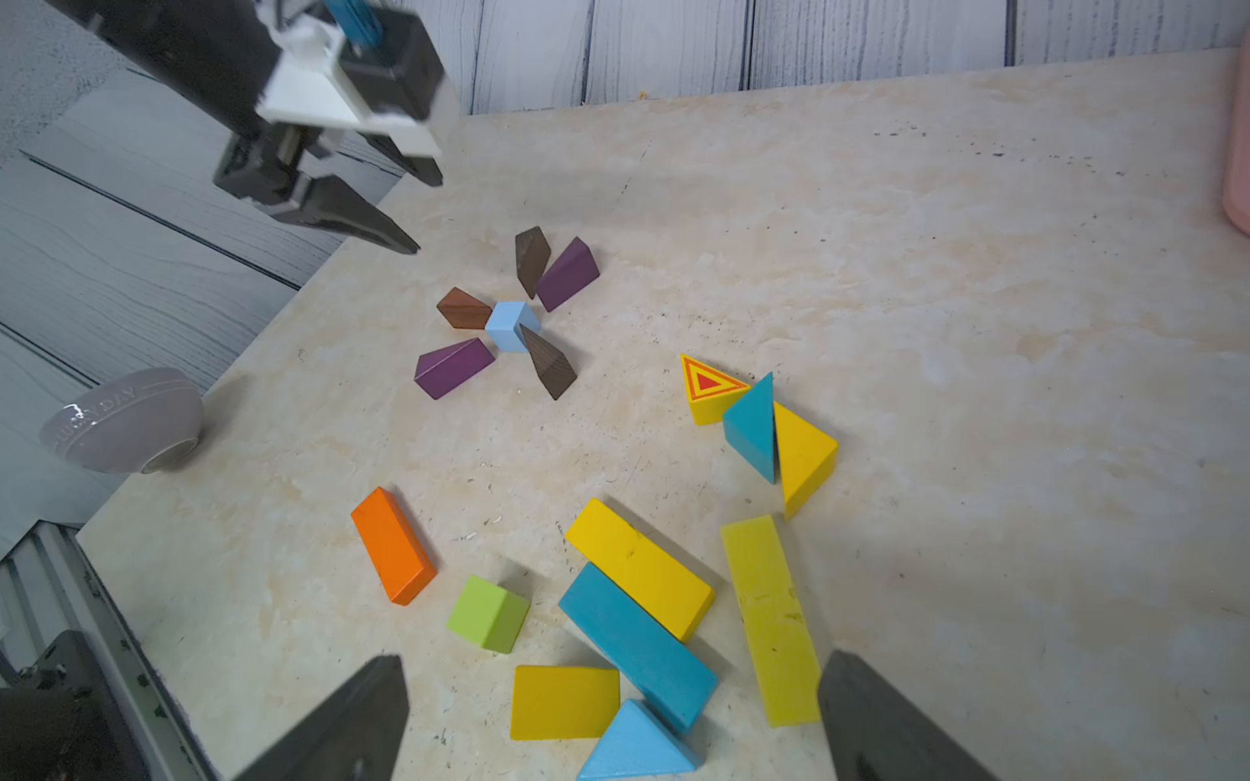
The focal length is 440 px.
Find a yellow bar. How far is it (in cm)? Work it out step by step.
Location: (640, 569)
Edge pixels: (575, 520), (701, 618)
Size in the image = sqrt((701 - 575)**2 + (618 - 520)**2) = 160 px
Physical size ~ 8.8 cm
Distance = focal length * physical size / size in the image = 440 * 8.8 / 160 = 24.2 cm
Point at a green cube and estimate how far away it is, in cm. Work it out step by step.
Location: (488, 613)
Edge pixels: (457, 602), (520, 630)
Size in the image = sqrt((520 - 457)**2 + (630 - 602)**2) = 69 px
Physical size ~ 3.9 cm
Distance = focal length * physical size / size in the image = 440 * 3.9 / 69 = 24.9 cm
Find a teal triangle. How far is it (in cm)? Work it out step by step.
Location: (751, 432)
Edge pixels: (724, 431), (774, 428)
Size in the image = sqrt((774 - 724)**2 + (431 - 428)**2) = 50 px
Physical size ~ 2.8 cm
Distance = focal length * physical size / size in the image = 440 * 2.8 / 50 = 24.6 cm
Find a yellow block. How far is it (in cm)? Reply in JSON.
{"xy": [565, 699], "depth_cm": 21.3}
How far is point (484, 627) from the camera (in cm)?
23.7
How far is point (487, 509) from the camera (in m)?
0.309
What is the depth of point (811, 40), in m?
0.436
